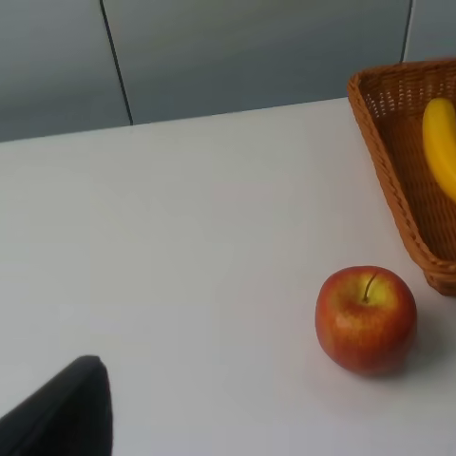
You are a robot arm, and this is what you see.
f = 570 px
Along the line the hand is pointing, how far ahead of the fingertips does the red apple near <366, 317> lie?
258 millimetres

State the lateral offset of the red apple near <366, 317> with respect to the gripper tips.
right by 62 millimetres

